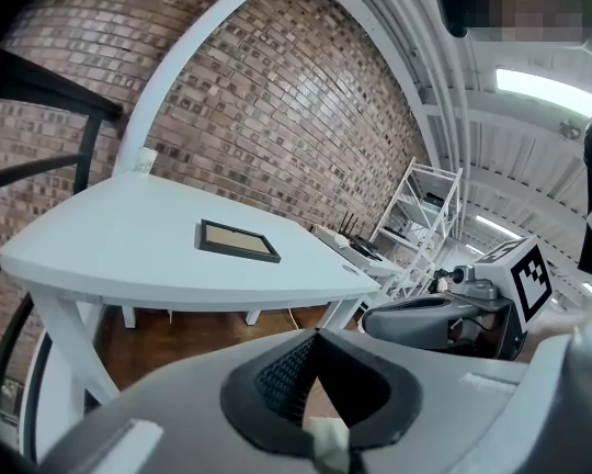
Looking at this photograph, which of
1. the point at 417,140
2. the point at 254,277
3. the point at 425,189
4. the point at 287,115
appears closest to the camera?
the point at 254,277

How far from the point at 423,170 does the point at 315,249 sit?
198.8cm

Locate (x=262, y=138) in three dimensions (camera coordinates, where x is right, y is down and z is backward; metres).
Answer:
(-0.202, -0.566, -0.897)

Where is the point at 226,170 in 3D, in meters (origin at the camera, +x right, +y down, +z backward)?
(-0.390, -0.369, -0.880)

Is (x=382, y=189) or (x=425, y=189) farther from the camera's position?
(x=425, y=189)

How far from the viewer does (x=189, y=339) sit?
0.718m

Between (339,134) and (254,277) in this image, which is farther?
(339,134)

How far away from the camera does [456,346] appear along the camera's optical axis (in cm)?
8.3

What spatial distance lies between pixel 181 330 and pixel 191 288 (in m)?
0.881

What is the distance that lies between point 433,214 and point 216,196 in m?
1.958

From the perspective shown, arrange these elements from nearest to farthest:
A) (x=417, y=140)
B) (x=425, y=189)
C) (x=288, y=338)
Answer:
(x=288, y=338) < (x=417, y=140) < (x=425, y=189)

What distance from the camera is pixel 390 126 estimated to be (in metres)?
1.319

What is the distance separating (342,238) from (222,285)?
103.2cm

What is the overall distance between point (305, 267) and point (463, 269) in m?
0.307

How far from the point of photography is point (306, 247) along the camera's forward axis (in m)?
0.559

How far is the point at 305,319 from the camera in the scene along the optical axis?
133.0cm

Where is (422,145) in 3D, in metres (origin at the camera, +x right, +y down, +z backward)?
(1.663, -1.294, -1.725)

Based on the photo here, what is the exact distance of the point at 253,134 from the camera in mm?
863

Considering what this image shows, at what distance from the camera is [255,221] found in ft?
1.900

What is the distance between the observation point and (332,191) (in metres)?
1.325

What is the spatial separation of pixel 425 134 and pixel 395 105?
0.883m

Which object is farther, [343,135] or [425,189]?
[425,189]

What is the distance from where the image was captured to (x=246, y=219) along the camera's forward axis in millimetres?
532
